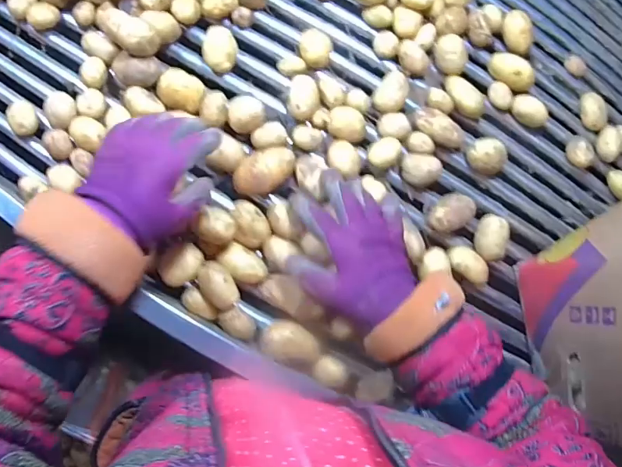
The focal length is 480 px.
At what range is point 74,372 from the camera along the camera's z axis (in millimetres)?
339

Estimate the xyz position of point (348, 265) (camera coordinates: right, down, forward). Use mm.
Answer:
(33, 29, 426)

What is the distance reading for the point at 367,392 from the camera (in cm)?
50.2

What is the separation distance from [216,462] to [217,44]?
0.421m

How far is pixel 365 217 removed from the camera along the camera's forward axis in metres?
0.466

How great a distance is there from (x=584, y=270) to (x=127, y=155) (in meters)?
0.459

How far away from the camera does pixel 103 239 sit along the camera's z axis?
31.6 cm

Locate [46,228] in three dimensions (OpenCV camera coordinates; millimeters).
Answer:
(-186, 2, 306)

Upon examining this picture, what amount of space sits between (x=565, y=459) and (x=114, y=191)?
40.2cm

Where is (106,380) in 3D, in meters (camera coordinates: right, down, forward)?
(-0.429, 0.331, 0.937)

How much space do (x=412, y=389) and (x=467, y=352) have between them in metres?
0.064

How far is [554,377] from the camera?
19.54 inches

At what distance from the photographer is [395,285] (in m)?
0.423

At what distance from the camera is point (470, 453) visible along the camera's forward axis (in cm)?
25.6

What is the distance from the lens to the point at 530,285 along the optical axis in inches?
21.29

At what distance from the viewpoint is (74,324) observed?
312 millimetres
